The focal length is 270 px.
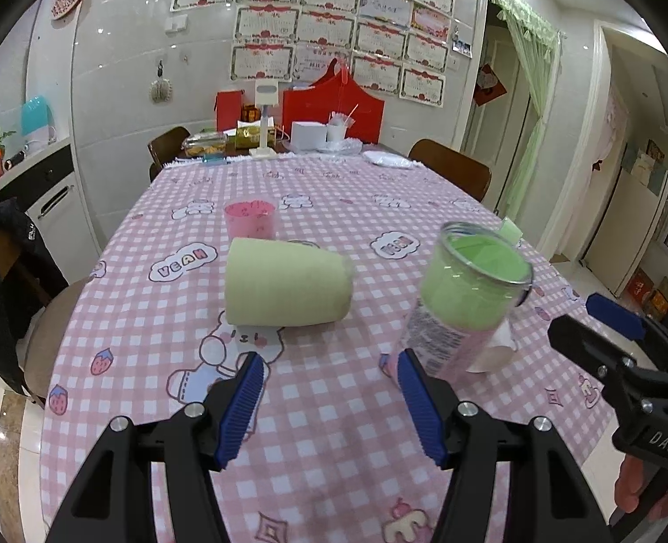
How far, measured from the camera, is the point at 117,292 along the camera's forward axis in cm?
24.9

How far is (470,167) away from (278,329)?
0.909m

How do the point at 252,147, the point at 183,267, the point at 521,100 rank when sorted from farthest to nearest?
the point at 521,100 → the point at 252,147 → the point at 183,267

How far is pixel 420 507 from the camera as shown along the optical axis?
0.426 ft

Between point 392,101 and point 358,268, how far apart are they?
124.2cm

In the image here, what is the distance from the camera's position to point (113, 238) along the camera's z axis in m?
0.325

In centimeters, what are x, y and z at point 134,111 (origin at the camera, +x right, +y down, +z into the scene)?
(-89.0, -74.2, 82.0)

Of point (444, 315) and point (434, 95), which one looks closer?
point (444, 315)

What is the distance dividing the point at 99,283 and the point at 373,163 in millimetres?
757

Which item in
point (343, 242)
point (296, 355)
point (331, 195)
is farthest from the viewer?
point (331, 195)

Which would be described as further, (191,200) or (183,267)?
(191,200)

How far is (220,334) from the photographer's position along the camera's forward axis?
0.233 m

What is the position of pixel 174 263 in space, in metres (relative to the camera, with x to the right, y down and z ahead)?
(-0.201, -0.013, 0.304)

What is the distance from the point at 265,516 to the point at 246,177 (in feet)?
1.957

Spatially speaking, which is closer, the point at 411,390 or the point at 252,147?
the point at 411,390

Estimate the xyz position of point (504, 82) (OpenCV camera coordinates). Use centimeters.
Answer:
(141.8, -160.1, 152.6)

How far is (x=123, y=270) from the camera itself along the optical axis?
279 mm

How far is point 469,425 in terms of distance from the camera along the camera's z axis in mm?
63

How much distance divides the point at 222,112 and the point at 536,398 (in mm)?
1211

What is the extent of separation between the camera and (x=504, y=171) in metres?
1.907

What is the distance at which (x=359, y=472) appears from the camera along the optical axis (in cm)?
15.3

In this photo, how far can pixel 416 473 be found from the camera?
15.3 centimetres

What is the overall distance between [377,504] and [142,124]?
143.5 cm
